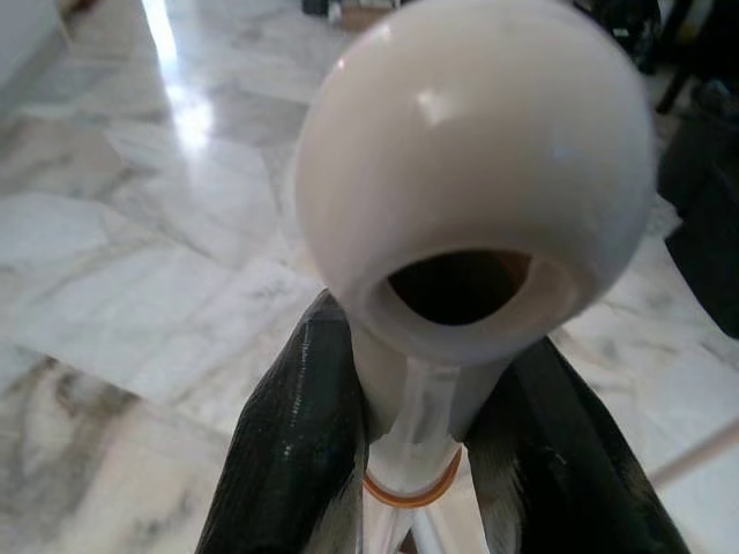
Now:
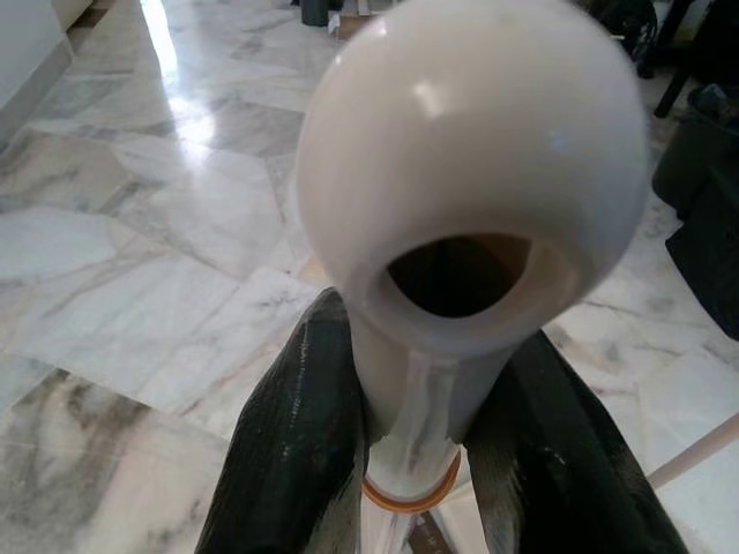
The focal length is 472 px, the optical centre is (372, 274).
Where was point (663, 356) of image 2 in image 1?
[661, 353]
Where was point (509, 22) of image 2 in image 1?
moved
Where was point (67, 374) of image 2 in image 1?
[56, 362]
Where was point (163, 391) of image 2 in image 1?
[153, 381]
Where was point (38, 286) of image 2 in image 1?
[28, 273]
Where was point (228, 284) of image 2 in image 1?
[222, 274]
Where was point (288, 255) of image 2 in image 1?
[283, 246]
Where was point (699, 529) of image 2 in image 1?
[694, 527]
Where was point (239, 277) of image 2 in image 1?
[233, 267]
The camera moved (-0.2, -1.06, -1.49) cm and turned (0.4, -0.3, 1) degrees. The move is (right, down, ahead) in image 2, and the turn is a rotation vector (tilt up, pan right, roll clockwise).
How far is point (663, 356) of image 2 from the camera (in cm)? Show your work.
In image 1: (661, 353)
Lens distortion: small
Without the rotation = (661, 353) rotated by (-0.4, 0.3, -1) degrees = (666, 352)
Shift in y = 352 - 356 = -4 px, too small to triangulate
Depth by eye ≈ 101.2 cm
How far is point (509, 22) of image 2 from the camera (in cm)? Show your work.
In image 1: it moved, so can't triangulate
Depth by eye ≈ 6.0 cm
